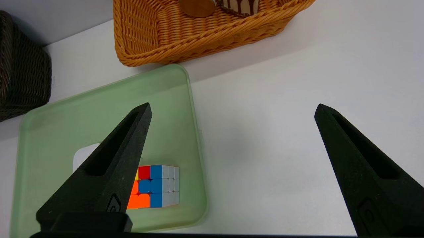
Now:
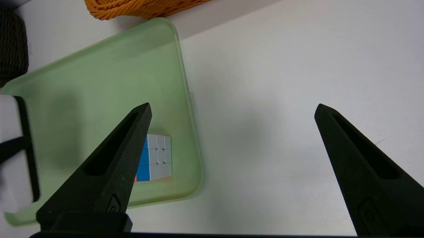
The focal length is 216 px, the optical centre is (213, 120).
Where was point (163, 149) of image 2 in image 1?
[173, 179]
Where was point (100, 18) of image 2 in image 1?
[128, 65]
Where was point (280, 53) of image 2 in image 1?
[276, 99]
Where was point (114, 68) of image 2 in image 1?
[131, 104]
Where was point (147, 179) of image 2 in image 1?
[159, 206]
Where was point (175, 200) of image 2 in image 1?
[181, 226]
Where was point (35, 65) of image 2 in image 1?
[57, 97]
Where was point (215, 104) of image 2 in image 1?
[221, 140]
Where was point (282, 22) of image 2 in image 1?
[278, 75]
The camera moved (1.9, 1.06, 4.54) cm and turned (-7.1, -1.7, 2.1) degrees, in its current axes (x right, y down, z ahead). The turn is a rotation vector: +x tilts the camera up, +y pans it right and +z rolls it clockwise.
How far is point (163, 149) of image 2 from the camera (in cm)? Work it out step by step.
Same point in image 1: (173, 179)
Lens distortion: small
Without the rotation = (173, 179) rotated by (7.1, 1.7, -2.1) degrees = (182, 152)
Disparity in x = 182 − 163 = 19 px
Pixels from centre = 182 − 213 = -31 px
Depth = (focal length × move right − pixels from centre × move ahead) ÷ disparity = (216 × 1.9 − (-31) × 4.54) ÷ 19 = (410.4 − (-140.74)) ÷ 19 = 551.14 ÷ 19 = 29.0 cm
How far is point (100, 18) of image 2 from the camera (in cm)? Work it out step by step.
Same point in image 1: (128, 65)
Lens distortion: small
Without the rotation = (128, 65) rotated by (7.1, 1.7, -2.1) degrees = (130, 39)
Disparity in x = 130 − 100 = 30 px
Pixels from centre = 130 − 213 = -83 px
Depth = (focal length × move right − pixels from centre × move ahead) ÷ disparity = (216 × 1.9 − (-83) × 4.54) ÷ 30 = (410.4 − (-376.82)) ÷ 30 = 787.22 ÷ 30 = 26.2 cm
